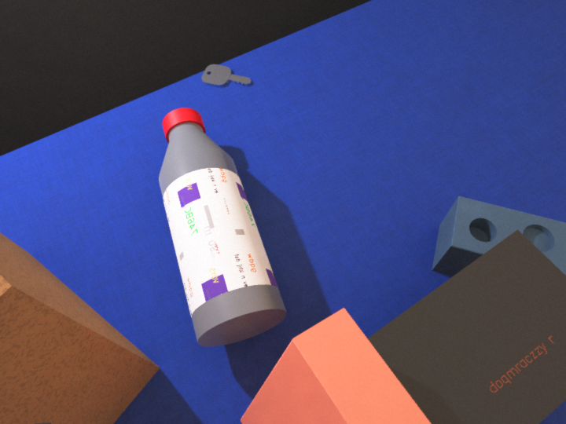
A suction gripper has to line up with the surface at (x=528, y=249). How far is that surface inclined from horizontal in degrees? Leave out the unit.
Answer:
0
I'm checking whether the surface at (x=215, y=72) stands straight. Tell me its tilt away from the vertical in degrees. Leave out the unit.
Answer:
90
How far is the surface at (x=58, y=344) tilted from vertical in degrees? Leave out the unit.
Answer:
0
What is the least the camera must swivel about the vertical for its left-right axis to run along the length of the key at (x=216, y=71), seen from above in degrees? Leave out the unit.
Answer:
17
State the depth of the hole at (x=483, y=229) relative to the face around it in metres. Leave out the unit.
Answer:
0.013
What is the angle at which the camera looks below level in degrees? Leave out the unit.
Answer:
62
